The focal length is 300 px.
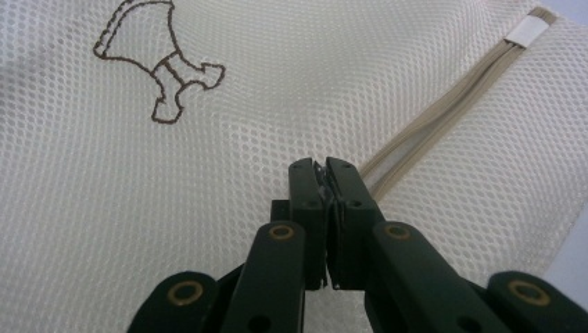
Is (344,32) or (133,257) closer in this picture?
(133,257)

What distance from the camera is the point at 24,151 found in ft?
0.467

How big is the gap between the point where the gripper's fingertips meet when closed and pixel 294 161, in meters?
0.014

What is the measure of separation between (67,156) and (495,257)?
0.632ft

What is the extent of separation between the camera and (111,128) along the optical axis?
0.148 metres

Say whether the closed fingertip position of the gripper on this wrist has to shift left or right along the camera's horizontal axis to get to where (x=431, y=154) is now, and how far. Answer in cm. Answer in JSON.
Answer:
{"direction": "right", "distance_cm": 5.6}

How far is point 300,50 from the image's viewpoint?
0.545ft

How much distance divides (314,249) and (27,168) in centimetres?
14.5

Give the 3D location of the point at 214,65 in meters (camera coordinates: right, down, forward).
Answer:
(-0.040, -0.051, 0.152)

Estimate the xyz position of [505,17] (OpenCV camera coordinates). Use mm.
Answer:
(129, -91, 181)

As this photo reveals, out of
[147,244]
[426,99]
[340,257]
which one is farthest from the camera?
[426,99]

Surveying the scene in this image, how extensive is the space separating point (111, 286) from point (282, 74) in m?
0.124

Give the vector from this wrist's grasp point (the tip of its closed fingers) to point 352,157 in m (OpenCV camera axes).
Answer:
(0.017, -0.013, 0.019)

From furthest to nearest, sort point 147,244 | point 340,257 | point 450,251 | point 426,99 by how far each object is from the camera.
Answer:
point 426,99 → point 147,244 → point 450,251 → point 340,257

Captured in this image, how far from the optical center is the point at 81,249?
5.04 inches

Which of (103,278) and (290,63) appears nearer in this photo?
(103,278)

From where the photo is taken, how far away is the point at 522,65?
6.57 inches

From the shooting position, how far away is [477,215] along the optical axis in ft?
0.421

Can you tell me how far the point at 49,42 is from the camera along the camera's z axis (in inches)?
6.06

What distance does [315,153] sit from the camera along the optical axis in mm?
123

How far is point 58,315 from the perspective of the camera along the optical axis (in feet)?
0.388

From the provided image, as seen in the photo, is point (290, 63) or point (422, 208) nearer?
point (422, 208)

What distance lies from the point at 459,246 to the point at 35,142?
196 mm

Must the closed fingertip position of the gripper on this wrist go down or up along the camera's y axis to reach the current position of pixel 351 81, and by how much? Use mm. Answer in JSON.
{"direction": "up", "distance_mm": 51}

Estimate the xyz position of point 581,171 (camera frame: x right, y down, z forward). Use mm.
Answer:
(137, 2, 141)

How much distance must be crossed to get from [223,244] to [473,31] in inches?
7.10

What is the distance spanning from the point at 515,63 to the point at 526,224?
95 mm
